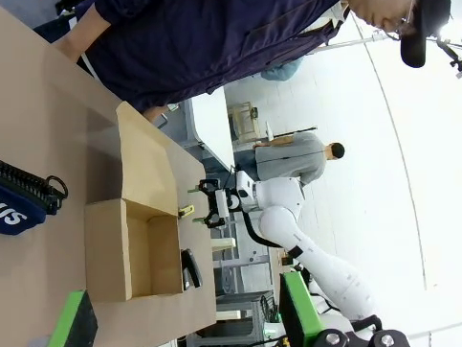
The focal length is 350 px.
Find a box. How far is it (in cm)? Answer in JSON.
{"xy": [146, 273], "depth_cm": 80.4}
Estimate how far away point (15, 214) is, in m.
0.416
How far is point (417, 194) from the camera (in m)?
3.396
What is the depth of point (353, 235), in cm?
367.9
